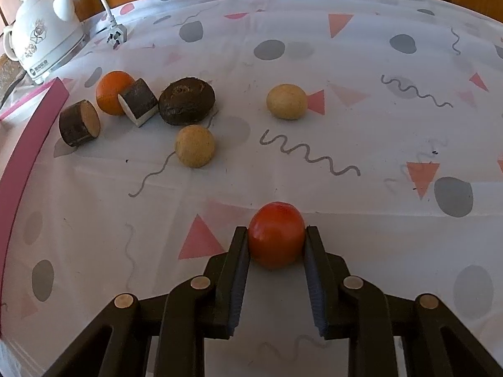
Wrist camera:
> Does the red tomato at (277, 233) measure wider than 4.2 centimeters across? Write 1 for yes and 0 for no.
0
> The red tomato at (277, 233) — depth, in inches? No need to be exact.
4
